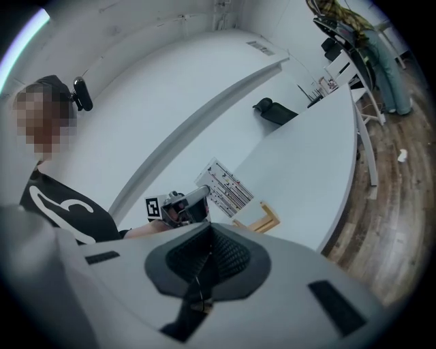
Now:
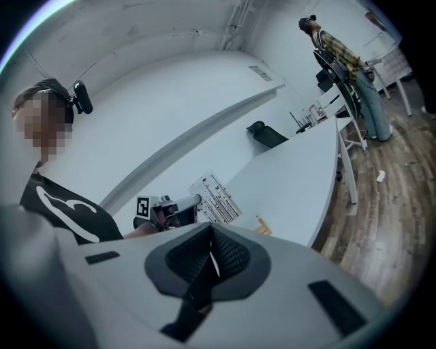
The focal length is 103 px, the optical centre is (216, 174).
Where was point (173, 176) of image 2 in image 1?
[181, 165]
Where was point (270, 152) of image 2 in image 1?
[280, 130]
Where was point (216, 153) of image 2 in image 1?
[222, 137]
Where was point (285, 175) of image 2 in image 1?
[297, 153]
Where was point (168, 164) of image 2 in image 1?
[175, 155]
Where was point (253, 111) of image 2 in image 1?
[258, 88]
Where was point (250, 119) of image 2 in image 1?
[256, 97]
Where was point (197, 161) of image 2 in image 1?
[204, 148]
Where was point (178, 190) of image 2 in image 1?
[186, 182]
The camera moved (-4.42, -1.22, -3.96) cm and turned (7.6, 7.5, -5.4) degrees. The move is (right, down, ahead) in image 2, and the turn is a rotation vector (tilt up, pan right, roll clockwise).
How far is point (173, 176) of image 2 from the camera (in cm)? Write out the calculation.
Same point in image 1: (181, 165)
Lens distortion: small
With the camera's turn undone = (181, 165) rotated by (-7.6, -7.5, 5.4) degrees = (166, 174)
Parallax in x = 166 - 173 = -7 px, too small to triangulate
Depth ≈ 101.6 cm
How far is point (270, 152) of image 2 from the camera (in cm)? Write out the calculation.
Same point in image 1: (280, 130)
Lens distortion: too large to triangulate
Depth ≈ 89.7 cm
